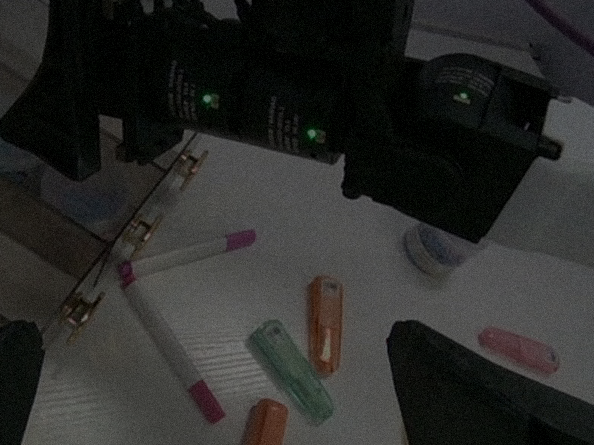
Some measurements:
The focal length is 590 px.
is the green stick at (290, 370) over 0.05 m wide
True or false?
false

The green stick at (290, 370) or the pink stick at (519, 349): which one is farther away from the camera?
the pink stick

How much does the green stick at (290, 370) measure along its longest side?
0.085 m

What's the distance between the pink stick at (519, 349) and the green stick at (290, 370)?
0.253 m

